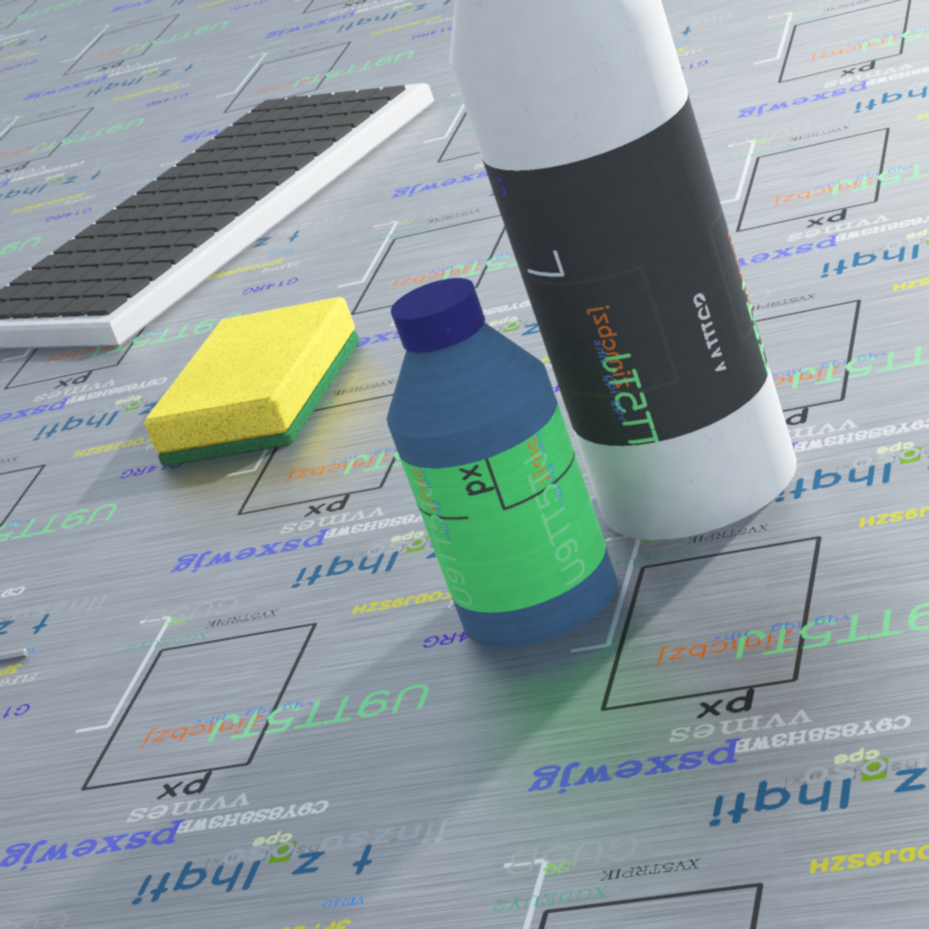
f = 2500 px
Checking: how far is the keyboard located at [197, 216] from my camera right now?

138 cm

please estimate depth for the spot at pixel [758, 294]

108 cm

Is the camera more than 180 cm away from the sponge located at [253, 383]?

no

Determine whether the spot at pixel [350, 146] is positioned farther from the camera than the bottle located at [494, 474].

yes

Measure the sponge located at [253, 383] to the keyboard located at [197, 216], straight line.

29 cm

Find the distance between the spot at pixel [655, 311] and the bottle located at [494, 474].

8 cm

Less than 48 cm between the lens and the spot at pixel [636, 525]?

no

